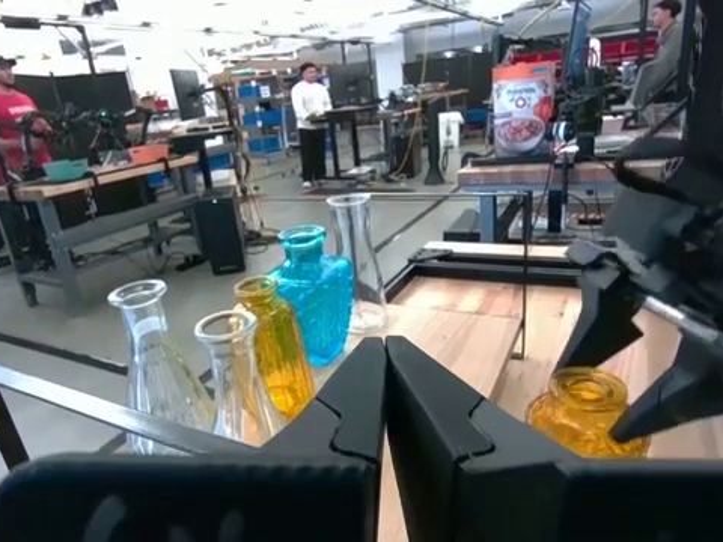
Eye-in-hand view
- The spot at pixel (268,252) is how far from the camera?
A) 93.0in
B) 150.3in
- B
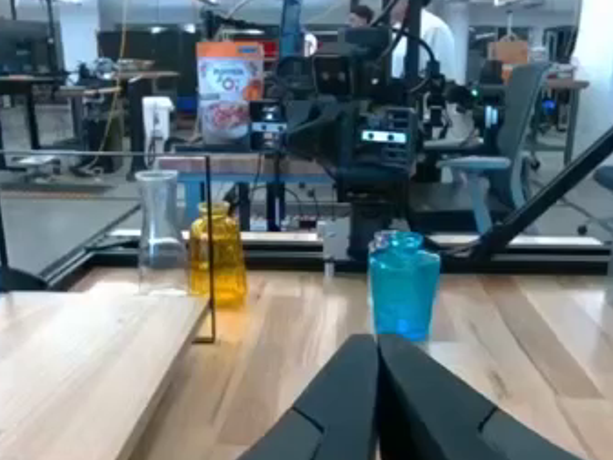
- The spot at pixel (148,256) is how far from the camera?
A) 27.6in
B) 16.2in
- A
